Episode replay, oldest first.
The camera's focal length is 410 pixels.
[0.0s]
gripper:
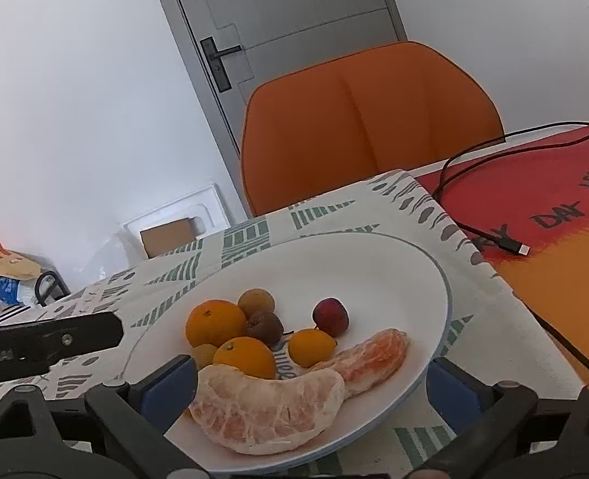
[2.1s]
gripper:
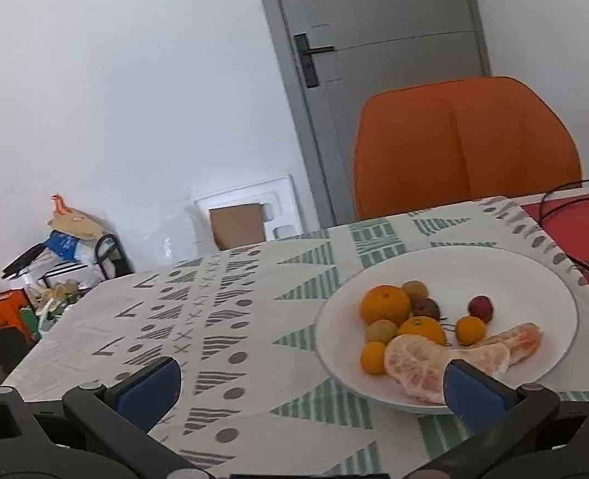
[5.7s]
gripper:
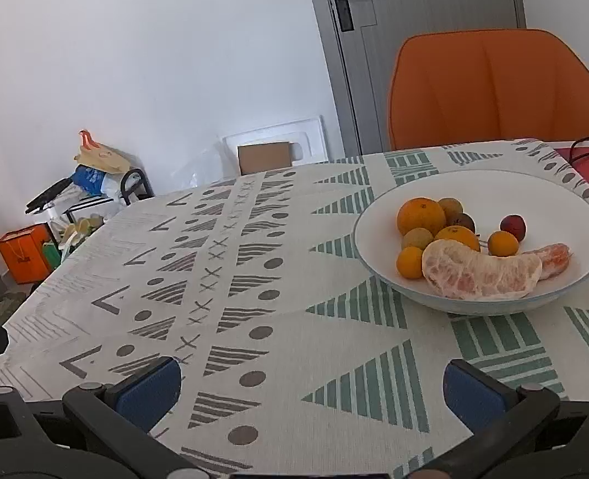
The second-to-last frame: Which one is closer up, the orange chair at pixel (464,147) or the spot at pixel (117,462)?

The spot at pixel (117,462)

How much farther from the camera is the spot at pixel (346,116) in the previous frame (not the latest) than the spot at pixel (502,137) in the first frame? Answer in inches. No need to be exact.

40 inches

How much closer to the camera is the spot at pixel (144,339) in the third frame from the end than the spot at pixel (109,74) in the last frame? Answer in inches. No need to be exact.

58 inches

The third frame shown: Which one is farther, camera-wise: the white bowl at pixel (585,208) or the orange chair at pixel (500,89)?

The orange chair

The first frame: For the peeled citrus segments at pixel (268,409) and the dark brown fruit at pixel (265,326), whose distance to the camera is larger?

The dark brown fruit

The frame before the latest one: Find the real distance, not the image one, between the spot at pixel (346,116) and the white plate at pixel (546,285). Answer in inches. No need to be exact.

Approximately 59 inches

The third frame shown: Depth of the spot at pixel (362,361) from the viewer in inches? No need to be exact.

Approximately 10 inches

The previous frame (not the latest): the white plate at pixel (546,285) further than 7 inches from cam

Yes

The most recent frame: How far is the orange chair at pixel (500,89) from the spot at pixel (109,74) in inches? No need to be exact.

Approximately 68 inches

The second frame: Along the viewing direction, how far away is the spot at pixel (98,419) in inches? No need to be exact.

Approximately 3 inches

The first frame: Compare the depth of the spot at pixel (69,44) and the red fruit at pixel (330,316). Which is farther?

The spot at pixel (69,44)

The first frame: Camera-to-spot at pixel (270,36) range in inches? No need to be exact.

Approximately 59 inches

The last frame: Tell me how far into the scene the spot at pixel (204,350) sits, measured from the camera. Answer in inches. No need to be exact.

Approximately 12 inches

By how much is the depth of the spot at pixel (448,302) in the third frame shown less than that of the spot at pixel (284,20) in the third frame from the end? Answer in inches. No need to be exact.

49 inches

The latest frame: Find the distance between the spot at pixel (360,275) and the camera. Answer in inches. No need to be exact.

Approximately 13 inches

